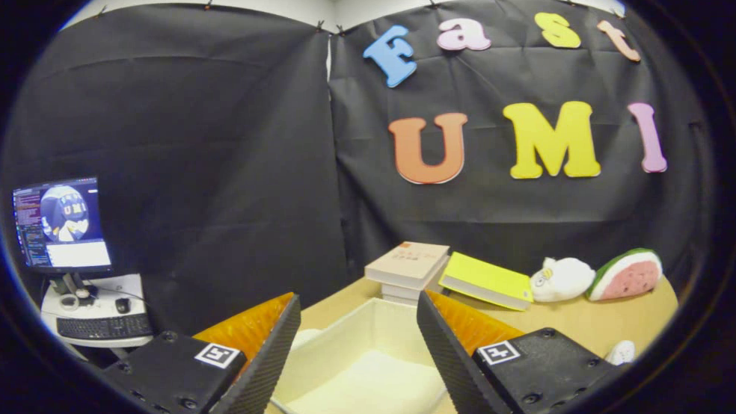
Operator: The spot at pixel 298,29 — depth (cm)? Number only.
Robot: 97.1
Operator: Which is more close to camera, the spot at pixel 492,237 or the spot at pixel 407,301?
Robot: spot at pixel 407,301
Operator: If I'm looking through this camera, how far away is the spot at pixel 410,190 (cm)? Number only.
Robot: 103.4
Operator: Give me the range from the camera to the spot at pixel 322,56. (in cm) Number only.
Robot: 114.1
Operator: The spot at pixel 298,29 and the spot at pixel 410,190: distance (cm)? Number only.
Robot: 124.3
Operator: What's the depth to the spot at pixel 345,146 (cm)? Number only.
Robot: 119.3
Operator: Guess how far the spot at pixel 299,70 is from the lens. (in cm) Number only.
Robot: 102.4
